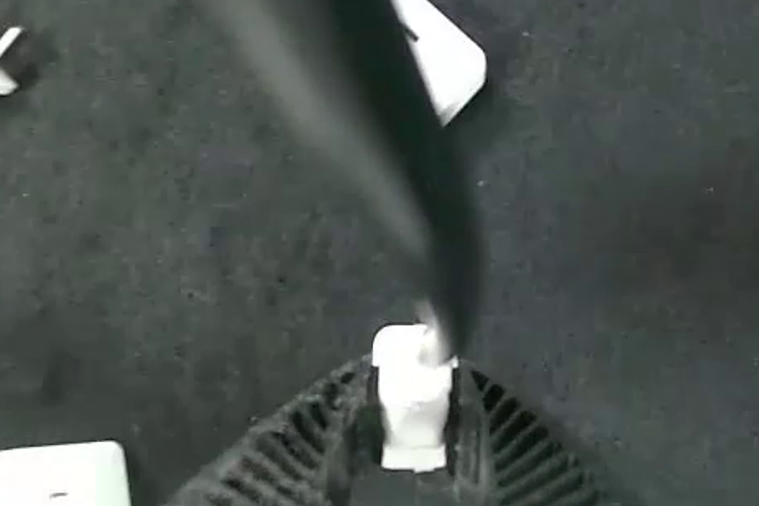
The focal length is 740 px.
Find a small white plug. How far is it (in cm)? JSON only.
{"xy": [416, 403], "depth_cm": 12.4}
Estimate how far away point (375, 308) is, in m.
0.21
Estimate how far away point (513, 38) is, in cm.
20.5
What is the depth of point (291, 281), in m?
0.21
